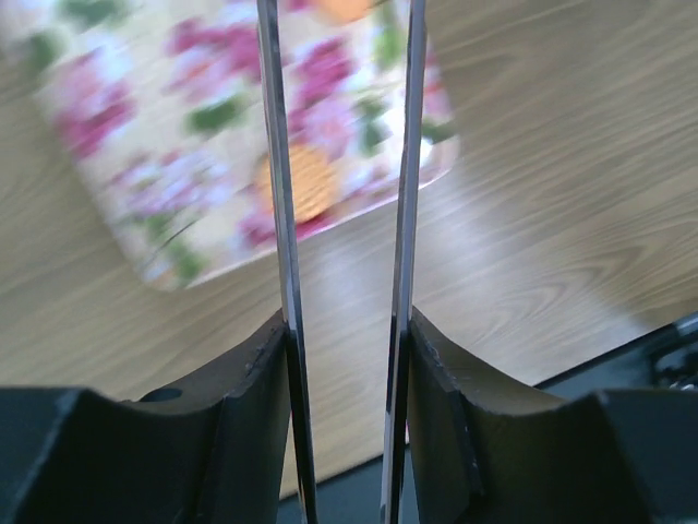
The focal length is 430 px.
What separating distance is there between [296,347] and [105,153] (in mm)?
208

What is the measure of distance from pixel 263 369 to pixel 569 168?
0.940ft

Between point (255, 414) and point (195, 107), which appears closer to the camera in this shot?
point (255, 414)

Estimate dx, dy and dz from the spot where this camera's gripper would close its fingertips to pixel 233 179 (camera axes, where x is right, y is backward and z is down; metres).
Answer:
(-0.074, -0.124, -0.073)

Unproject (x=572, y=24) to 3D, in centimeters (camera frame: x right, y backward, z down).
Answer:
(14.4, -27.6, -15.7)

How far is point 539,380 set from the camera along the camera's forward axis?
1.137 ft

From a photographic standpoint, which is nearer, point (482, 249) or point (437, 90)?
point (437, 90)

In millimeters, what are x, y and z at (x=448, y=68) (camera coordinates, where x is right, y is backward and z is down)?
(62, -274, -127)

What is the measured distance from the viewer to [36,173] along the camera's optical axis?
263 mm

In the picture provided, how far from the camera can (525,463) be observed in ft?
0.161

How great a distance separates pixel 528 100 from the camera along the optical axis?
0.938ft

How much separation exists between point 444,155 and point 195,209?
6.47 inches

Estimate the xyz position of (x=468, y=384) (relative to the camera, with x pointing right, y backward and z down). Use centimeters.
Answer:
(2.2, -8.0, 2.3)

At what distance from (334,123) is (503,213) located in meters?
0.135

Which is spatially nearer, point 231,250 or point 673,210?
point 231,250

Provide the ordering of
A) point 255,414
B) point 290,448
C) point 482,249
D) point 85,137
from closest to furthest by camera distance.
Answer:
point 255,414, point 85,137, point 482,249, point 290,448

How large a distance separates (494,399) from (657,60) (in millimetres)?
328

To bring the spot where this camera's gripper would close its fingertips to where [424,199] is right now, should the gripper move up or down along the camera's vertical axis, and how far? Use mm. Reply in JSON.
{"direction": "up", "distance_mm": 63}

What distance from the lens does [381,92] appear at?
0.270 meters

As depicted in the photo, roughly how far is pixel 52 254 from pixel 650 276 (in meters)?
0.436

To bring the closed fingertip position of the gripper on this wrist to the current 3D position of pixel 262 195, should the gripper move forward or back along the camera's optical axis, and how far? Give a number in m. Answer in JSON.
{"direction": "forward", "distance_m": 0.129}

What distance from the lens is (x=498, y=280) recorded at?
1.045ft

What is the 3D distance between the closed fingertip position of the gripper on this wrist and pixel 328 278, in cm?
15.4

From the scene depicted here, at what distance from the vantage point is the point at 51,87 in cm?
24.8

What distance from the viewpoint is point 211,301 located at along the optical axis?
11.70 inches

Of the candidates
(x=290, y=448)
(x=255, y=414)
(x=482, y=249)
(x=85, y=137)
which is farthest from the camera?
(x=290, y=448)

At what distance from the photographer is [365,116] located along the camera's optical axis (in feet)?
0.894
